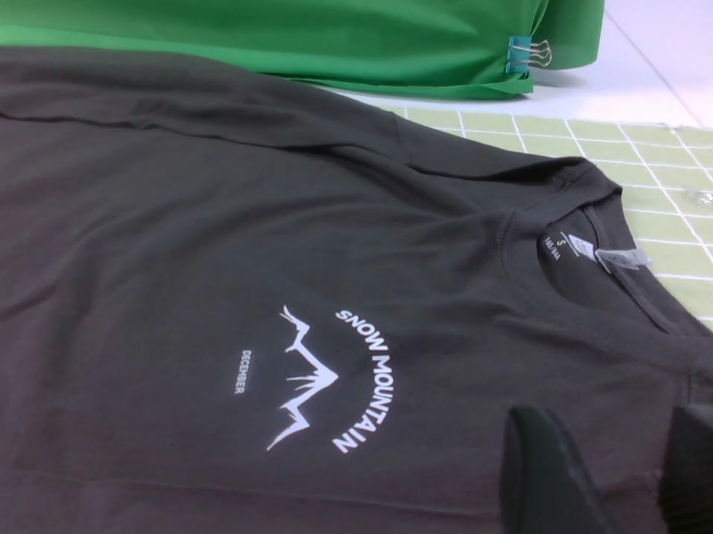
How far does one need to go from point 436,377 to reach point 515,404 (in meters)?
0.039

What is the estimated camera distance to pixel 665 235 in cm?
46.0

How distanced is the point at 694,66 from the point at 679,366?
564 millimetres

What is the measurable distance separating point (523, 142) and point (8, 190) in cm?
38.8

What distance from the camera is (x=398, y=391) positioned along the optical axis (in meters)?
0.317

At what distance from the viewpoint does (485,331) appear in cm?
35.6

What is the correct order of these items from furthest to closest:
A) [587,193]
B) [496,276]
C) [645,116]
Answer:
[645,116]
[587,193]
[496,276]

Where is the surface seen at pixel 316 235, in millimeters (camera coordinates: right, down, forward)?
(-25, -20, 424)

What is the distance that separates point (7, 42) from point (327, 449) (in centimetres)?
54.3

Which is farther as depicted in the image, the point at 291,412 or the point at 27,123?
the point at 27,123

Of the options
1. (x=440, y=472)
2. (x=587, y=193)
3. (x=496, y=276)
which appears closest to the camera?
(x=440, y=472)

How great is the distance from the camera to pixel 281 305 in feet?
1.188

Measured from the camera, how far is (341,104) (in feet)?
1.773

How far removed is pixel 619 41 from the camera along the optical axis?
0.834 metres

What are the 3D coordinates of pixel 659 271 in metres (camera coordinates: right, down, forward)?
(0.191, 0.003, 0.423)

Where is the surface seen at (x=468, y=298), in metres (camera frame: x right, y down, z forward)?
(0.062, 0.018, 0.373)

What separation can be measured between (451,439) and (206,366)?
0.120 meters

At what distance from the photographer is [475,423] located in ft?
0.998

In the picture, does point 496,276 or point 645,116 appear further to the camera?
point 645,116

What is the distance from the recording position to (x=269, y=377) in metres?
0.318

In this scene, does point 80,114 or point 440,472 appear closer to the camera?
point 440,472

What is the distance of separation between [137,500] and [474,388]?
0.157 meters

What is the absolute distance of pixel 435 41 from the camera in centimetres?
63.0
